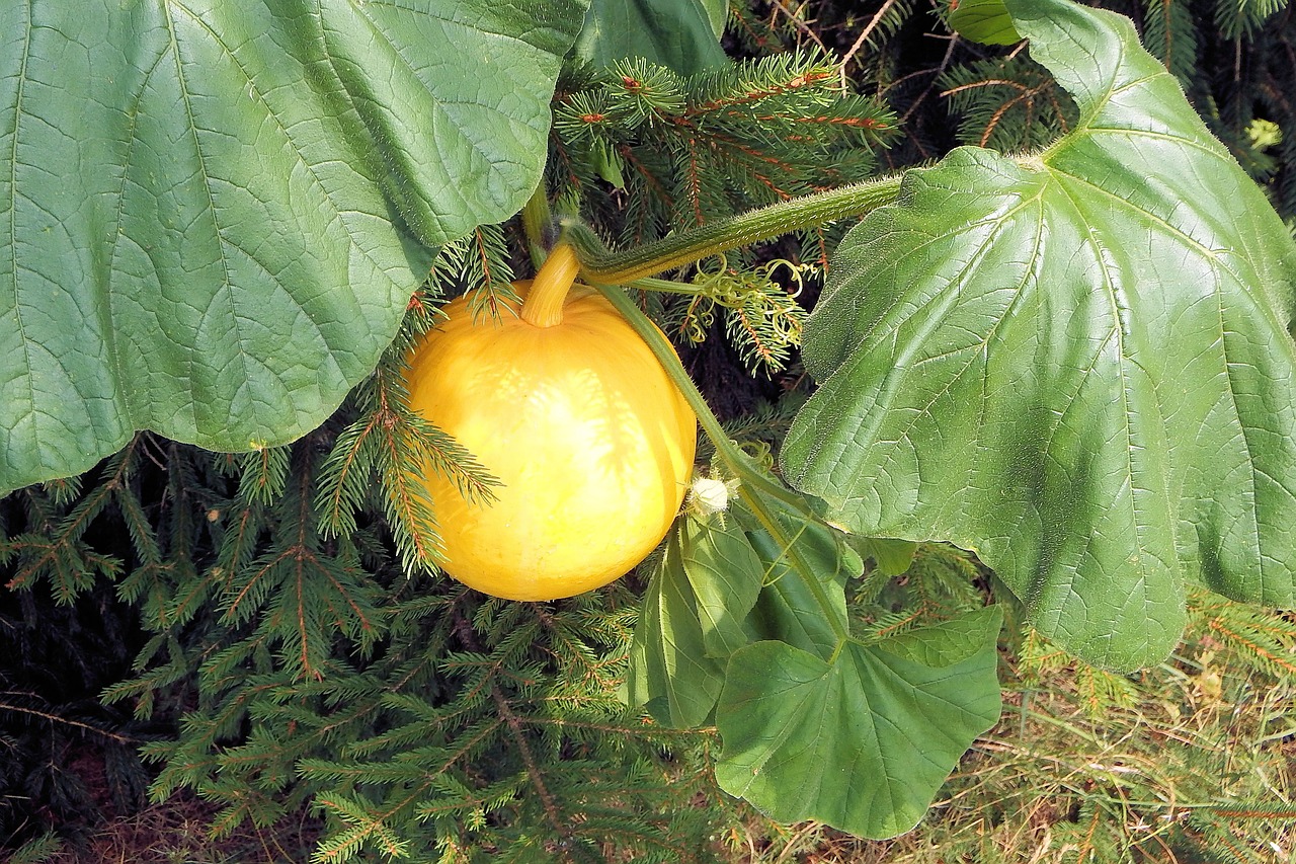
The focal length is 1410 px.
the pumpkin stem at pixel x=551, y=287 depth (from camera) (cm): 85.4
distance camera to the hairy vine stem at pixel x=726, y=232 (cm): 77.5
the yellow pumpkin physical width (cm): 16.4
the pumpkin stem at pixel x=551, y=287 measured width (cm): 2.1
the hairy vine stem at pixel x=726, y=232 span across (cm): 1.6
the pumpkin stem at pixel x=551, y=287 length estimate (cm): 5.2
